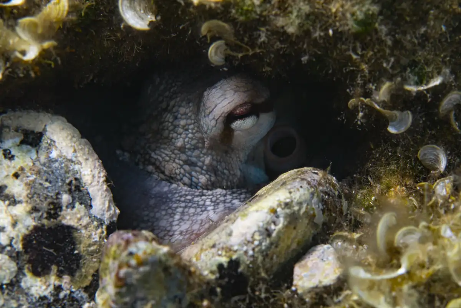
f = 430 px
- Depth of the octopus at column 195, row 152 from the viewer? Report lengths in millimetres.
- I'd say 256mm.
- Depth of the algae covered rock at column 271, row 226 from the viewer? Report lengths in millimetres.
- I'd say 167mm.
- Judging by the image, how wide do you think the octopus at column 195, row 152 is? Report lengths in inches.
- About 4.4in.
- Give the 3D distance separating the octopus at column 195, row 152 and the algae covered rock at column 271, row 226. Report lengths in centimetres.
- About 10.1cm.
